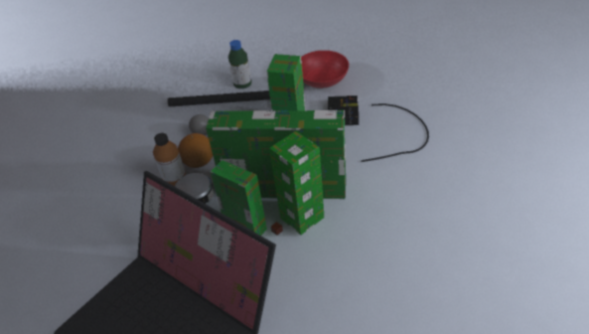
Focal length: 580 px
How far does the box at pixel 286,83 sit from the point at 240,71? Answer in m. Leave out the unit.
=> 0.27
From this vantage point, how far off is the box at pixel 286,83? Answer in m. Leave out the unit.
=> 1.35
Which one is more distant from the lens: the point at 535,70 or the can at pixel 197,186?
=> point at 535,70
